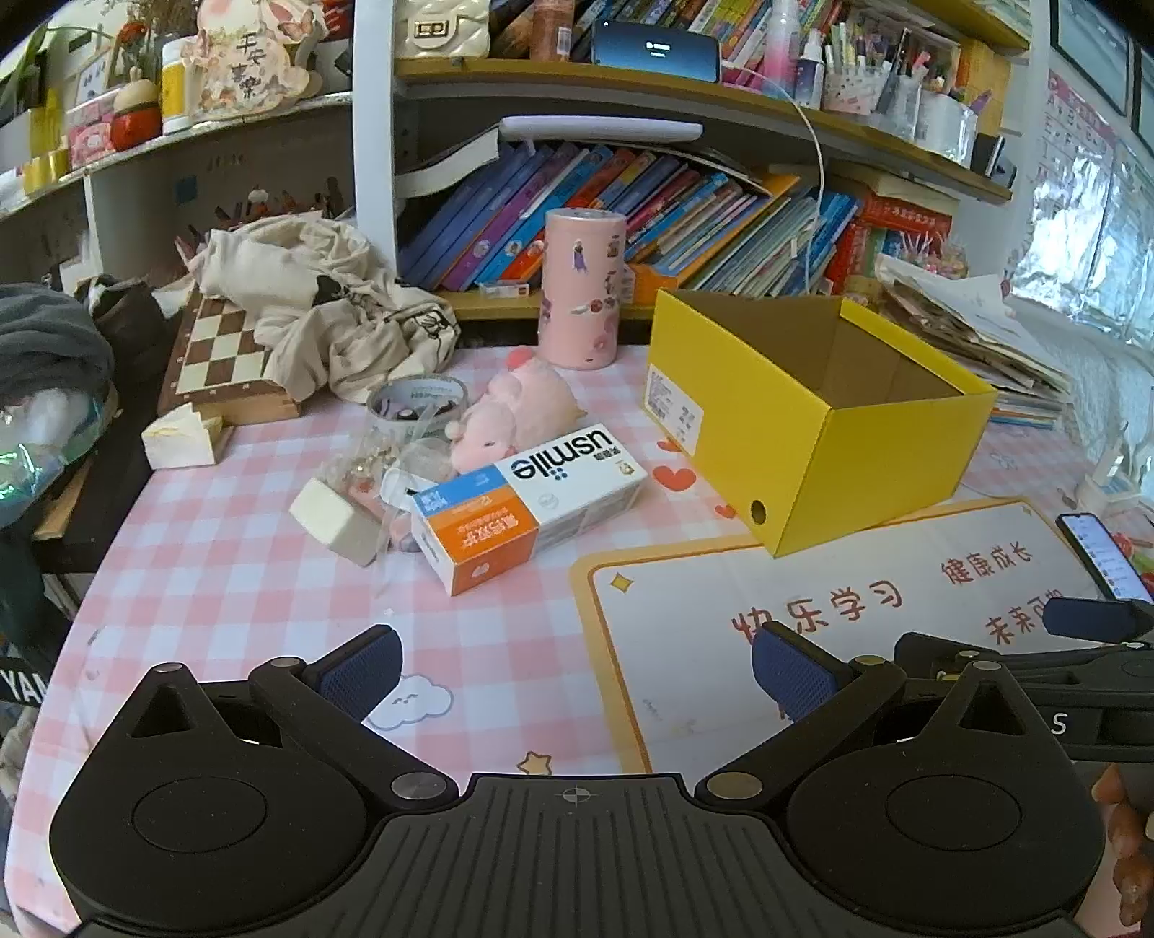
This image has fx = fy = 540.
Which object has the smaller footprint in reality, the cream block at 335,519 or the pink cylinder tin at 584,288?
cream block
Please state how far the pink cylinder tin at 584,288 has to travel left/right, up/down and forward/back, in directions relative to the camera, to get to the cream block at 335,519. I need it in centimetres. Positive means left and up and forward.
(+15.0, -22.1, -21.1)
Image-space vertical direction needed to move the chessboard at 223,361 onto the cream block at 335,519: up or down?
down
which way does the cream block at 335,519 move in the image to get to the beige cloth bag at 324,317, up or down?
up
If the robot picked up the pink plush pig at 516,415, would it need to carry it left or right to reach the cream block at 335,519?
left
